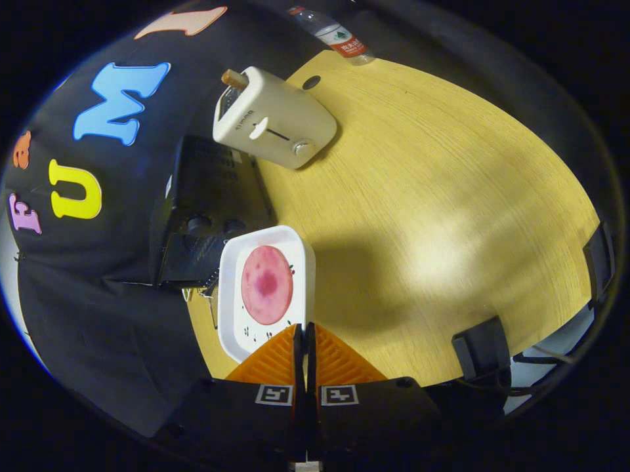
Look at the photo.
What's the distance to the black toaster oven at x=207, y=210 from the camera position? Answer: 27.8 cm
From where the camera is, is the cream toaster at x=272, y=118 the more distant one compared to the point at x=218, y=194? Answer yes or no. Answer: no
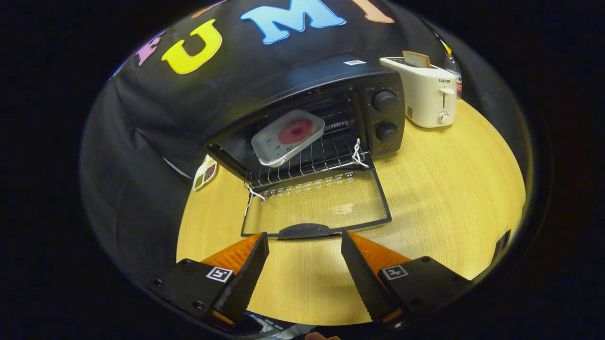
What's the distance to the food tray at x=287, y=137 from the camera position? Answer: 30.6 cm
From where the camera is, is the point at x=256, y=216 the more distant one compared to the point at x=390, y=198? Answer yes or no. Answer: yes
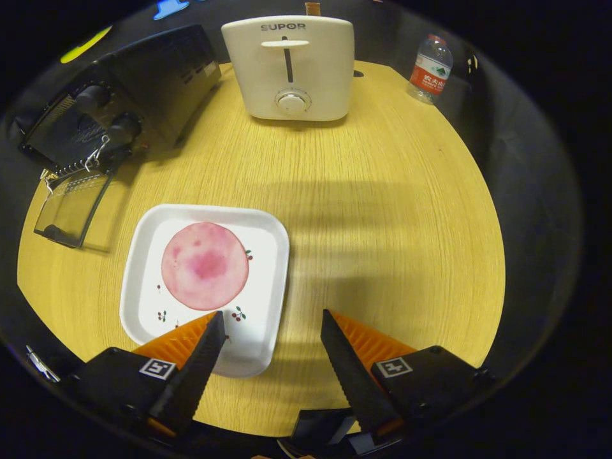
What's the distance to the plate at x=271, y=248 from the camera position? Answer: 16.0 cm
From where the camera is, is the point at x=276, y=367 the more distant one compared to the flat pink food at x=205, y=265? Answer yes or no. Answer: no
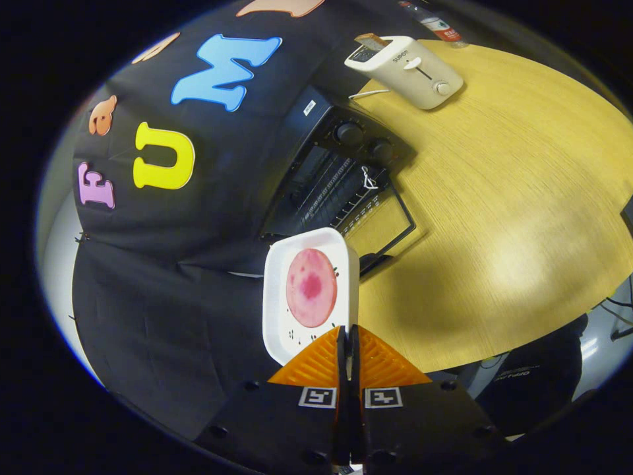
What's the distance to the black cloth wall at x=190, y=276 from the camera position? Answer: 80.6 cm
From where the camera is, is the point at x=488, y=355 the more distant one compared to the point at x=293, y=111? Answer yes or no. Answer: no
